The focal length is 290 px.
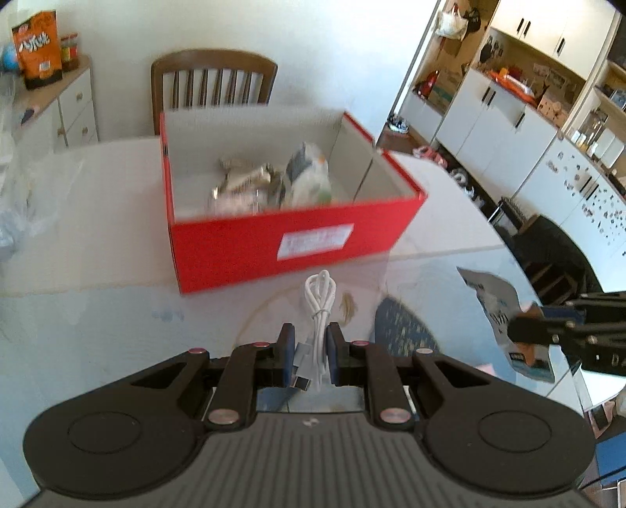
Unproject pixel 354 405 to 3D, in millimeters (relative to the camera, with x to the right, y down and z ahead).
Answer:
(44, 143, 261)

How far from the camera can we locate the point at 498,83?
63.18 inches

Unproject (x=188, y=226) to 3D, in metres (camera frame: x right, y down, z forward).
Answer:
(-0.092, -0.026, 0.210)

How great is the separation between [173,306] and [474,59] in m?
2.827

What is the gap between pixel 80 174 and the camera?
34.8cm

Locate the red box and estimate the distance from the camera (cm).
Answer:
(297, 242), 29.1 cm

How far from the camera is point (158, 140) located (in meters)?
0.444

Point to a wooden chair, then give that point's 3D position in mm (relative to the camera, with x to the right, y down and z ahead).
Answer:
(215, 60), at (-335, -710, 826)

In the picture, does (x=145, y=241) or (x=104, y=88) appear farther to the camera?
(x=104, y=88)

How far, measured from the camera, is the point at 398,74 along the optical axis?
108.1cm

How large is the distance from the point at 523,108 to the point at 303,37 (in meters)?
1.736

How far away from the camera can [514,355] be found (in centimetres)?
16.5

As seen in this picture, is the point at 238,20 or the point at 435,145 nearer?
the point at 238,20

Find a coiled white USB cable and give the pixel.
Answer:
(320, 297)

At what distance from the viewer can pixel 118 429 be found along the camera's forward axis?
48mm

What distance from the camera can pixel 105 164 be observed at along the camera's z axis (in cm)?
37.7

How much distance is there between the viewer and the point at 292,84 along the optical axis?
102.3 centimetres

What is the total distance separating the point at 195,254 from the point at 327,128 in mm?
314

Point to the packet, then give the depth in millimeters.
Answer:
(497,301), 174 millimeters

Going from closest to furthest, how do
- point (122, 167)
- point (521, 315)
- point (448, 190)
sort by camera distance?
point (521, 315)
point (122, 167)
point (448, 190)

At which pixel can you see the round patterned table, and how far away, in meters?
[98, 274], 0.270 meters

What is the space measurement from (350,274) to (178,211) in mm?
238
